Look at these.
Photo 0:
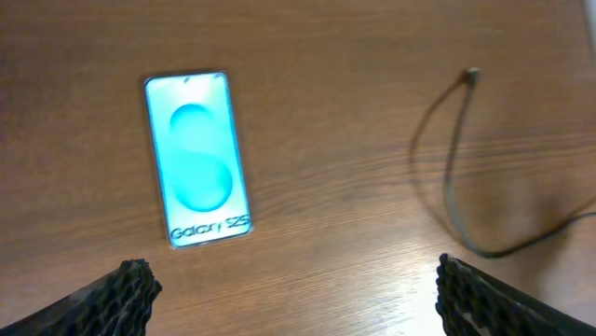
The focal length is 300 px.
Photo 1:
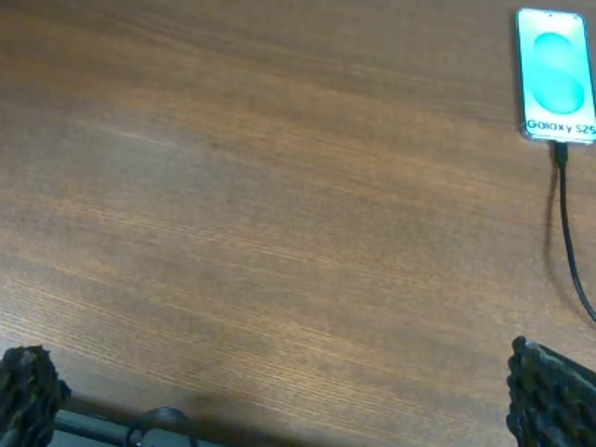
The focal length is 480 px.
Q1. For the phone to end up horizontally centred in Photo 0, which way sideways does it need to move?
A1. right

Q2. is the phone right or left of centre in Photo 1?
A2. right

